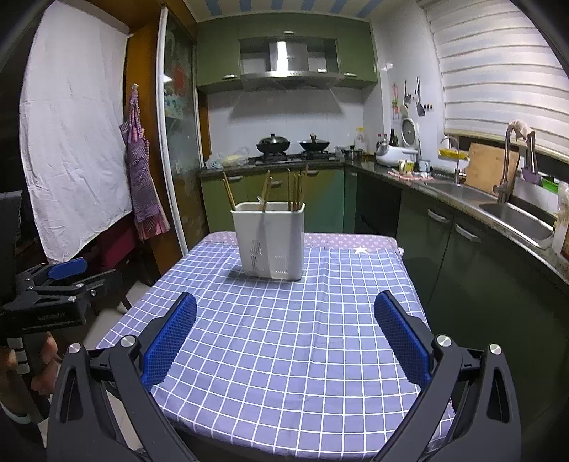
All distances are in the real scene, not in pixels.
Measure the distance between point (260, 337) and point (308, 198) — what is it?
1.713m

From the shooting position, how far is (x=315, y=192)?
1927 mm

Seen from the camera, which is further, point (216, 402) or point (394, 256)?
point (394, 256)

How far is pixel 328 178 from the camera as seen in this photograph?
73.97 inches

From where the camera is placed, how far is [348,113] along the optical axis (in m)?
2.138

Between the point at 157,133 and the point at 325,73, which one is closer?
the point at 157,133

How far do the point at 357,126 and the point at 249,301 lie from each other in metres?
2.433

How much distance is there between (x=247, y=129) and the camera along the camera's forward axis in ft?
7.012

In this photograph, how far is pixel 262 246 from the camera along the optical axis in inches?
17.83

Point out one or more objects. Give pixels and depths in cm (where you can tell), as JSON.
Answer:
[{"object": "apron", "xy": [142, 178], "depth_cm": 113.2}, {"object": "white utensil holder", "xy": [269, 239], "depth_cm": 44.1}, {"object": "sink", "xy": [516, 217]}, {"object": "blue checked cloth", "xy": [285, 338], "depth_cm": 32.9}]

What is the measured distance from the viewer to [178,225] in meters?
1.340

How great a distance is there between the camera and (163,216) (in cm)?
133.6

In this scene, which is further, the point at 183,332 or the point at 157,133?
the point at 157,133

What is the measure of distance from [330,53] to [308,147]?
1133 millimetres

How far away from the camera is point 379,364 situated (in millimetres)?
259

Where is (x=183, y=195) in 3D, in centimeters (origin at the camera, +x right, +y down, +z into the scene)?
(-73.6, -29.3, 149.4)

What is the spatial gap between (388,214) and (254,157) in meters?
1.586

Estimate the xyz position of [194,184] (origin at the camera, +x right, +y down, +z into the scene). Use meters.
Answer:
(-0.754, -0.427, 1.729)
